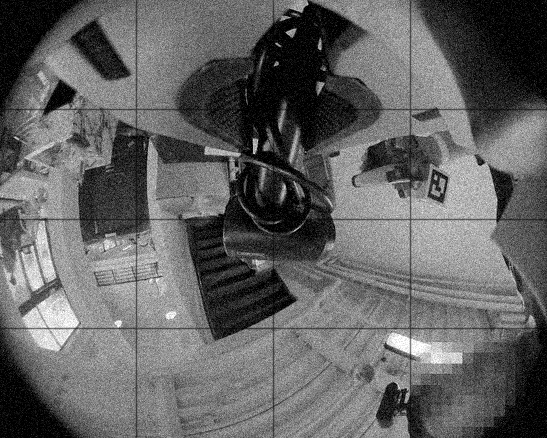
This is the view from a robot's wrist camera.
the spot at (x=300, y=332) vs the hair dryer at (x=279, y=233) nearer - The hair dryer at (x=279, y=233)
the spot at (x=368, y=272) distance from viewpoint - 6.5 feet
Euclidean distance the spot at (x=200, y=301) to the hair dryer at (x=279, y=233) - 8.1 feet
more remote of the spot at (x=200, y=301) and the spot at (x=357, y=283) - The spot at (x=357, y=283)
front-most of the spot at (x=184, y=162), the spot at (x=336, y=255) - The spot at (x=184, y=162)
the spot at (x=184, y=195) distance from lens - 2.6 feet
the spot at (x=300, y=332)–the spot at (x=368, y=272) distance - 5.3 feet
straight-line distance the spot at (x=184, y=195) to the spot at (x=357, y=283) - 9.7 feet
